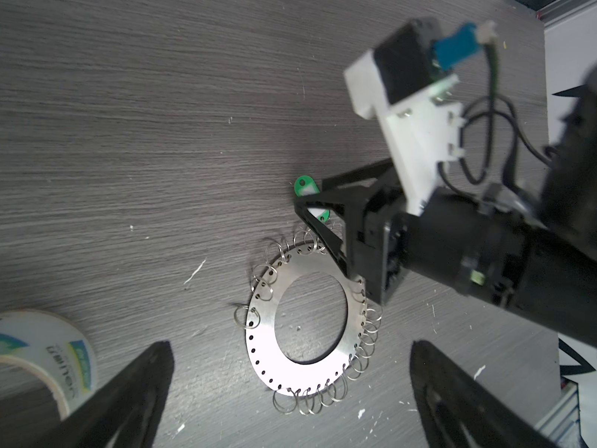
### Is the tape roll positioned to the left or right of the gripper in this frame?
Left

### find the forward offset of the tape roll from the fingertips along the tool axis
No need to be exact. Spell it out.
Three centimetres

